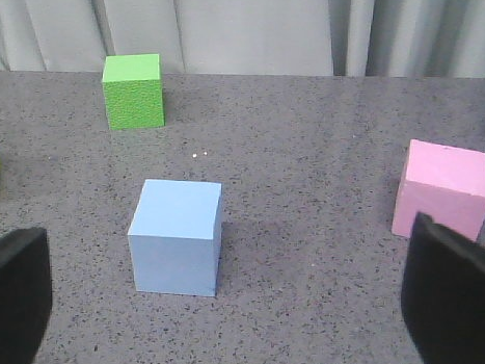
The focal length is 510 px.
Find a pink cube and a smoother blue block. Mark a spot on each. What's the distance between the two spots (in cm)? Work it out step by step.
Pink cube: pixel (447, 179), depth ≈ 39.7 cm
Smoother blue block: pixel (174, 235), depth ≈ 35.0 cm
Gap across the image ≈ 20.9 cm
Depth gap = 39.7 - 35.0 = 4.7 cm
Distance = sqrt(gap across the image^2 + depth gap^2) = sqrt(20.9^2 + 4.7^2) = 21.4 cm
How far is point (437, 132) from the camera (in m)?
0.56
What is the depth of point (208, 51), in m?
0.67
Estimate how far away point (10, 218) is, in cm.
45.4
